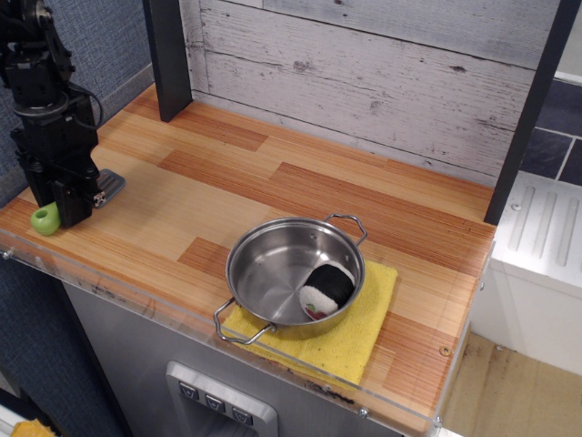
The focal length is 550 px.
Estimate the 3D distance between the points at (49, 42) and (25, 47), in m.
0.04
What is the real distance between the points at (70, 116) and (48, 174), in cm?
6.1
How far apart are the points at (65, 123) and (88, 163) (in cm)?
3.5
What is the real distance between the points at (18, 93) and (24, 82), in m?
0.01
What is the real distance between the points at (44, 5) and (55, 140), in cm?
10.0
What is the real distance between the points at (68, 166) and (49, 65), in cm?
7.6
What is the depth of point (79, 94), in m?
0.43
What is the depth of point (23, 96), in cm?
40.3
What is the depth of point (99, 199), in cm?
44.1
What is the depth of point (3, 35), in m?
0.36
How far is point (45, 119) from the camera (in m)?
0.41
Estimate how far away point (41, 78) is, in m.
0.40
